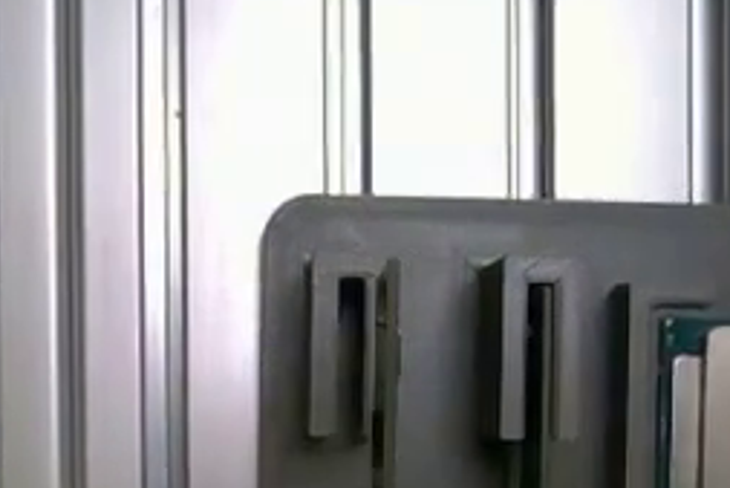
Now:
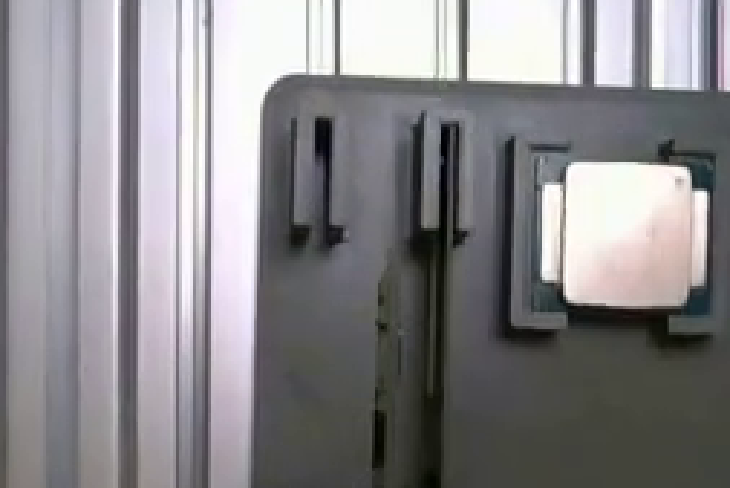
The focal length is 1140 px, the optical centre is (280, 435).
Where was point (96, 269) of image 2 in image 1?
[27, 475]
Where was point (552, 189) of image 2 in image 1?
[685, 365]
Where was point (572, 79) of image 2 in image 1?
[700, 186]
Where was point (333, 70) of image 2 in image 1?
[361, 182]
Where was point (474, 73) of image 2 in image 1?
[564, 185]
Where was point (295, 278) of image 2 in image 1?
out of view
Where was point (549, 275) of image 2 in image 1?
out of view
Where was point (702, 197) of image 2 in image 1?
out of view
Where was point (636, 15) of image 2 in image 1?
out of view
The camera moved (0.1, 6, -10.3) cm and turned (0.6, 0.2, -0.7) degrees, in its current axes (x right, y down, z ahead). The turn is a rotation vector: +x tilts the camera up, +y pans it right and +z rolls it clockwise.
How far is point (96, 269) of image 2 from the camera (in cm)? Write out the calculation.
Match in image 1: (27, 475)
Lens distortion: small
Without the rotation = (27, 475) rotated by (-0.6, -0.2, 0.7) degrees = (22, 484)
Parallax in y = 484 - 269 = 215 px
Pixels from centre = 484 - 435 = 49 px
Depth = (focal length * move down - pixels from centre * move ahead) / parallax = (1140 * 6 - 49 * (-10.3)) / 215 = (6840 - (-504.7)) / 215 = 7344.7 / 215 = 34.2 cm
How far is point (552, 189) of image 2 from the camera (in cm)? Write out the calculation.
Match in image 1: (685, 365)
Lens distortion: small
Without the rotation = (685, 365) rotated by (-0.6, -0.2, 0.7) degrees = (681, 382)
Parallax in y = 382 - 189 = 193 px
Pixels from centre = 382 - 435 = -53 px
Depth = (focal length * move down - pixels from centre * move ahead) / parallax = (1140 * 6 - (-53) * (-10.3)) / 193 = (6840 - 545.9) / 193 = 6294.1 / 193 = 32.6 cm
